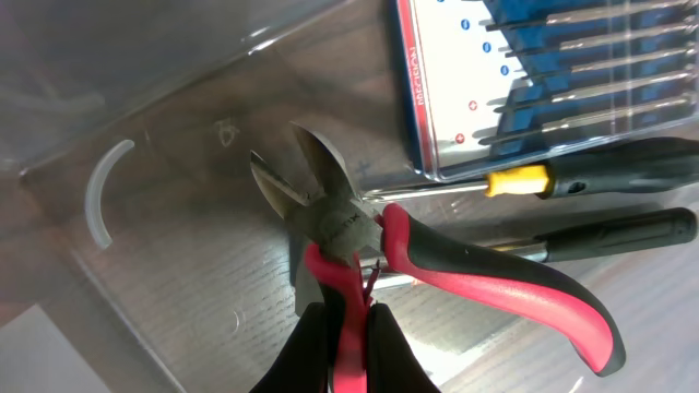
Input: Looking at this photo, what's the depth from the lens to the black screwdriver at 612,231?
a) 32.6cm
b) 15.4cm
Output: b)
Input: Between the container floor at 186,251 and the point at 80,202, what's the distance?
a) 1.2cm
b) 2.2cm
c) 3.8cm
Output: c)
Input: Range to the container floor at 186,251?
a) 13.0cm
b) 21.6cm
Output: a)
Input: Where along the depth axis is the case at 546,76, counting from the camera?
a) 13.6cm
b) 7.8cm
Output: a)
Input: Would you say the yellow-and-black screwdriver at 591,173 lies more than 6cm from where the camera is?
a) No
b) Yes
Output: b)
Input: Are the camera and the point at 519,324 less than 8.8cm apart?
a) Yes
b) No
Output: b)
